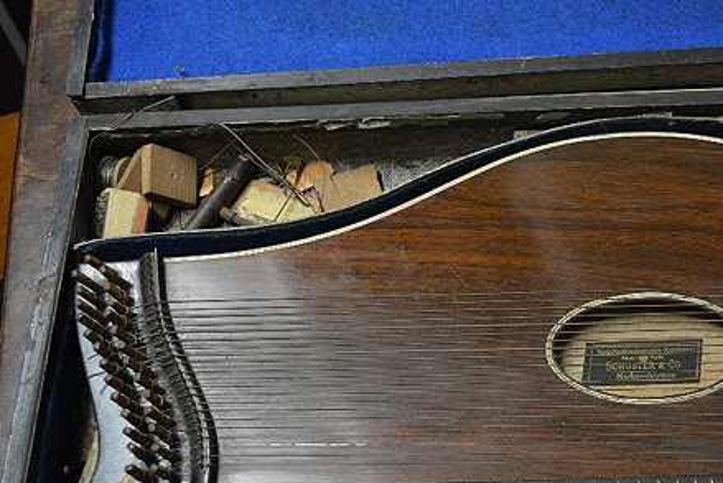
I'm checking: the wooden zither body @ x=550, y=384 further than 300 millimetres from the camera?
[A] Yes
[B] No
[A]
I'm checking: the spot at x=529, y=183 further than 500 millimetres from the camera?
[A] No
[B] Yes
[B]
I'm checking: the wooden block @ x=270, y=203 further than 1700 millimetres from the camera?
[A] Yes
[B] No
[B]
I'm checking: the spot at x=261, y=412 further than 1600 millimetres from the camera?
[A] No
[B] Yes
[A]
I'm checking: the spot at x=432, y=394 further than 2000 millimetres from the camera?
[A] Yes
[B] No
[B]
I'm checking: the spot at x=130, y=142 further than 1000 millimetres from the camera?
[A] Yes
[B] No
[B]
